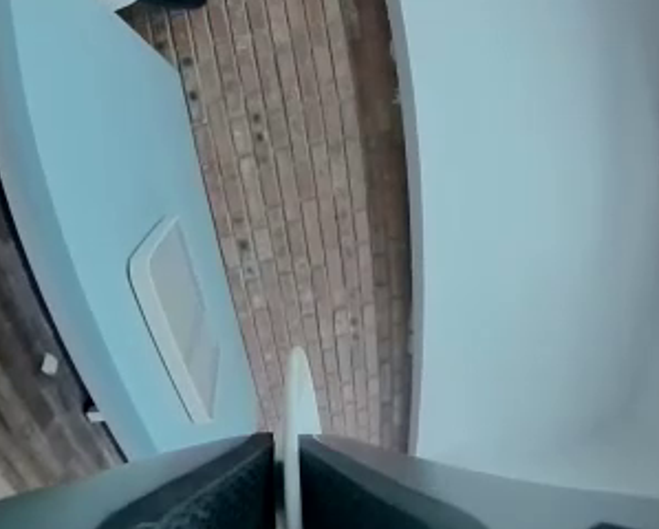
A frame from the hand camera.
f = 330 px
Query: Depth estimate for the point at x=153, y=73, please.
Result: 60.0 cm
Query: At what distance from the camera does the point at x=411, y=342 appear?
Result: 140.8 cm
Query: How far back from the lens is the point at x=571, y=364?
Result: 149.7 cm
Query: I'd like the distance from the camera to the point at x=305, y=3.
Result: 89.8 cm
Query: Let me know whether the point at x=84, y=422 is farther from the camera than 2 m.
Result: No
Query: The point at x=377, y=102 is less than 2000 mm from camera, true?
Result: Yes
